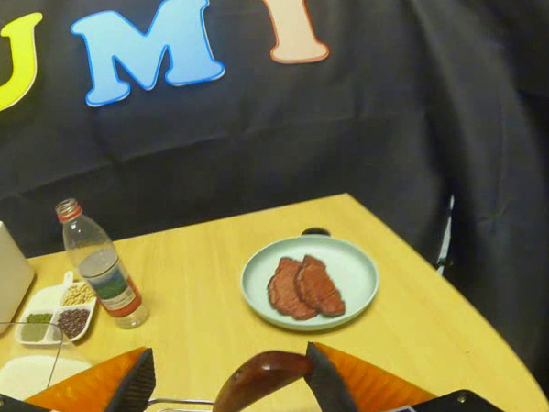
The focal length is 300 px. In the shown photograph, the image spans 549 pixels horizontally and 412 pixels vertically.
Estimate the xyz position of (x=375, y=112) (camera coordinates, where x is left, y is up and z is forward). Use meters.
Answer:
(-0.296, 0.304, 0.780)

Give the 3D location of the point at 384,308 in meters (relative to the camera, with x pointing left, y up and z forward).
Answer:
(-0.157, -0.154, 0.367)

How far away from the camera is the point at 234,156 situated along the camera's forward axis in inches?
29.39

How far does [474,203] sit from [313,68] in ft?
1.888

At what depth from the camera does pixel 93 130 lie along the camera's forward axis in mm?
618

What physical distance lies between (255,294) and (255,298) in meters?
0.010

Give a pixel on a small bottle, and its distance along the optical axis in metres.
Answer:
(101, 268), 0.320 metres

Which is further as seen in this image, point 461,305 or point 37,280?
point 37,280

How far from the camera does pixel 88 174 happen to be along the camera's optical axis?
651mm

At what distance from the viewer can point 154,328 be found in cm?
37.3

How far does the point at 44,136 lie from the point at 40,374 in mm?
639

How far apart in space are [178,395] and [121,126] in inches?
26.21

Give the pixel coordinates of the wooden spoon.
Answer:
(225, 410)

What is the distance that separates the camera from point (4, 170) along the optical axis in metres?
0.546

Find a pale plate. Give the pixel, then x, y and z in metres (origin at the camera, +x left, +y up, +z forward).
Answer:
(344,268), at (-0.111, -0.108, 0.447)

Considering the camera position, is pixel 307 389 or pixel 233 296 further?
pixel 233 296

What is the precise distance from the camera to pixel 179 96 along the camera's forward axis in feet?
2.157

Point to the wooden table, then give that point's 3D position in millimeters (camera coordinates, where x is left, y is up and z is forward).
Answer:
[444,332], at (-231, -176, 306)

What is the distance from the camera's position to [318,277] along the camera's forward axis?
1.361ft

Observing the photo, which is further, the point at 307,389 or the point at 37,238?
the point at 37,238

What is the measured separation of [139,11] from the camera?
1.782 ft
